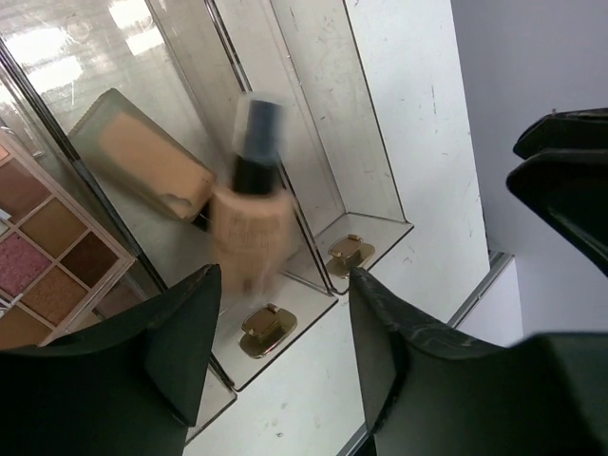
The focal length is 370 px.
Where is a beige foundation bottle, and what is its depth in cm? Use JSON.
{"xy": [252, 213], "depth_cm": 17.6}
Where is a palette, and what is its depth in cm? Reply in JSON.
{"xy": [62, 261], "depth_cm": 14.7}
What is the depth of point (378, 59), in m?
0.307
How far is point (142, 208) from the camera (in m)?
0.213
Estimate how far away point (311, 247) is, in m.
0.218
